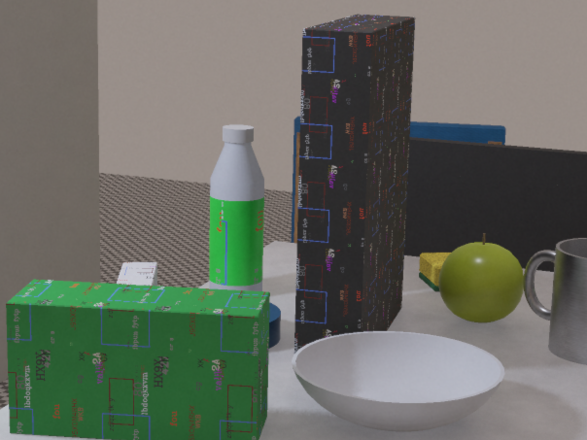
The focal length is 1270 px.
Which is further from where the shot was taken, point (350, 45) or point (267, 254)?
point (267, 254)

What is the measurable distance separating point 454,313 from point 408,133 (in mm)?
174

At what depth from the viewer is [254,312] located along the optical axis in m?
0.88

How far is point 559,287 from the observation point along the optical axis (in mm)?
1092

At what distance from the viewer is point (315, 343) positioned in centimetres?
99.9

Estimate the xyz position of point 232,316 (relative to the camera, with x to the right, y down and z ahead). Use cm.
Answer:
(-4.2, 6.6, 87.2)

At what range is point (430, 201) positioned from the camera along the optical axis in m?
1.60

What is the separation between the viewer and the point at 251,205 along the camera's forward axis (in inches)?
48.26

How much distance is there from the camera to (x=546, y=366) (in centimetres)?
107.5

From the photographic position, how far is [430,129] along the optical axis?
8.222 feet

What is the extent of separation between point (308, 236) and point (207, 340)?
18.1 cm

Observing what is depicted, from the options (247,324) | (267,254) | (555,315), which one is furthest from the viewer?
(267,254)

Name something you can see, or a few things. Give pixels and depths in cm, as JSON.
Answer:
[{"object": "bowl", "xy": [397, 378], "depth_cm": 101.2}, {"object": "box", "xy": [353, 175], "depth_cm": 100.9}, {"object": "bottle", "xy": [236, 215], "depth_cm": 122.3}]

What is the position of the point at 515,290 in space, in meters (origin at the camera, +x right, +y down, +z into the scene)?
(0.205, 0.065, 1.164)

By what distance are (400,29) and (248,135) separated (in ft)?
0.66

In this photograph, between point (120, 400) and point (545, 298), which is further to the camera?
point (545, 298)

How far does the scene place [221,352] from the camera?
34.61 inches

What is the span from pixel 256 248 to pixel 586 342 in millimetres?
339
